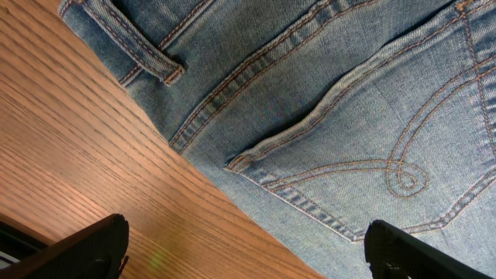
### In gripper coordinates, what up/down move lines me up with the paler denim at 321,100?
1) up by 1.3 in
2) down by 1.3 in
1

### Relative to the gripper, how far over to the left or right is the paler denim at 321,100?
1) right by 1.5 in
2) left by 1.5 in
1

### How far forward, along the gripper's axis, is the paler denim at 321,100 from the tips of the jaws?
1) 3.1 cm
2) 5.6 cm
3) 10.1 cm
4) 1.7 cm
2

